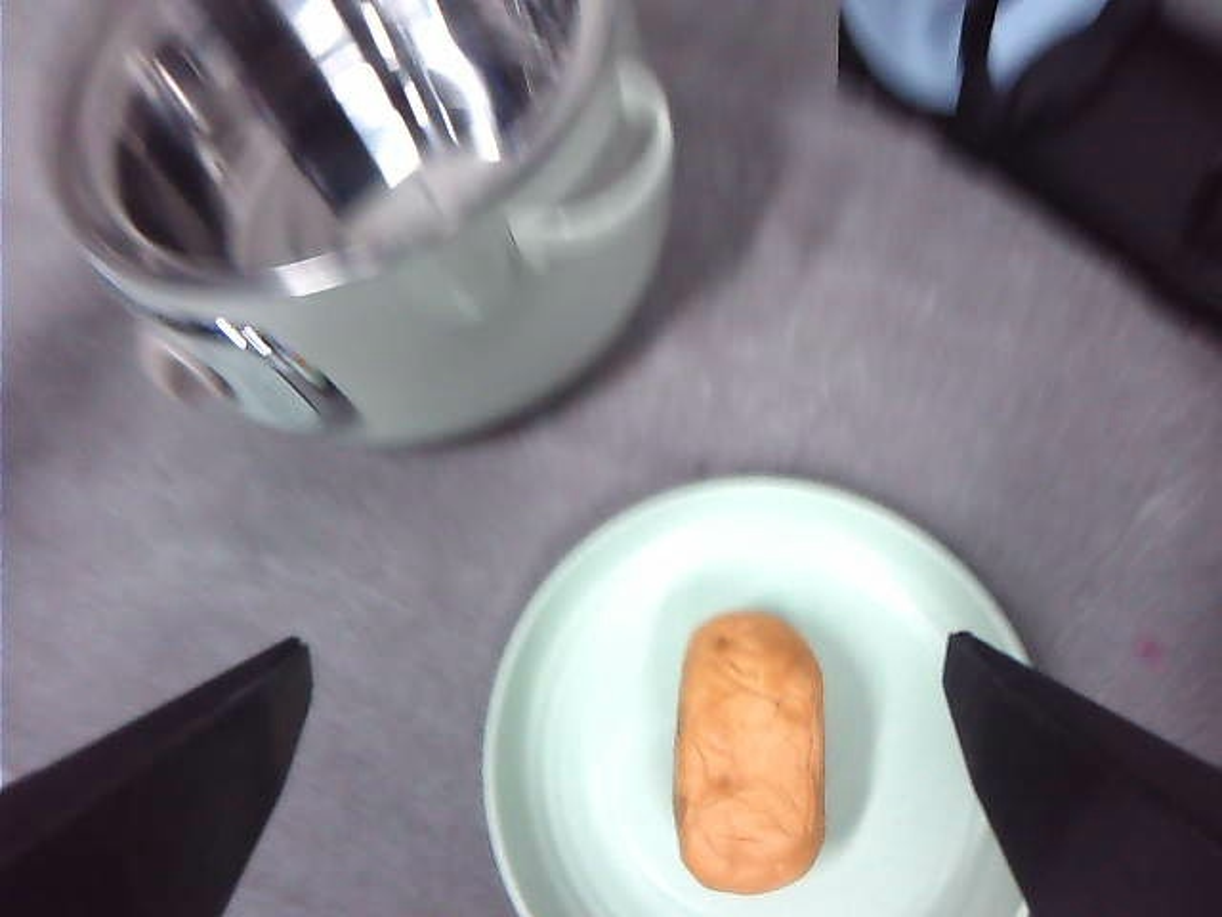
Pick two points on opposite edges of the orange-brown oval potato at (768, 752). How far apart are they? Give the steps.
Physical size ≈ 4.7 cm
Opposite edges: (676, 752), (821, 752)
Size in pixels = 821 − 676 = 145 px
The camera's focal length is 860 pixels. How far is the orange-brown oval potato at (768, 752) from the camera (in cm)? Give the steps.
Distance from the camera = focal length × physical size / size in pixels = 860 × 4.7 / 145 = 27.9 cm
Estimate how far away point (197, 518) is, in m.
0.43
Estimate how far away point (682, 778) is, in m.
0.28
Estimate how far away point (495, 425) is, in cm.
41.5
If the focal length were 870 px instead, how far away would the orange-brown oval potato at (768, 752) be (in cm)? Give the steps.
Distance from the camera = focal length × physical size / size in pixels = 870 × 4.7 / 145 = 28.2 cm
